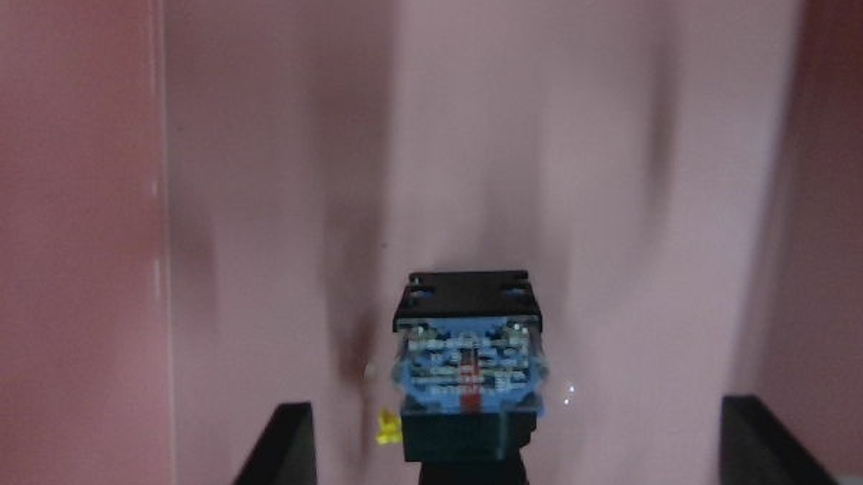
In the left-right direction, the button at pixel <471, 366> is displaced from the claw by 0.01m left.
